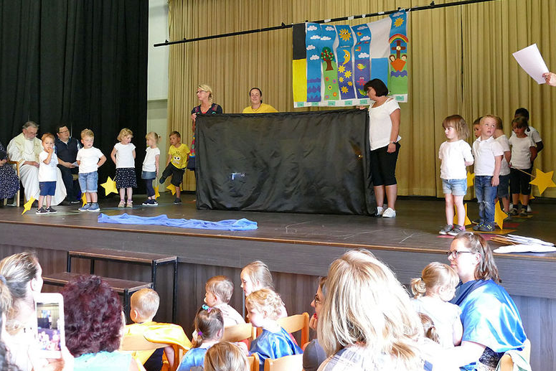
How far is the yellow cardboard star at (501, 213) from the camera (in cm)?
439.5
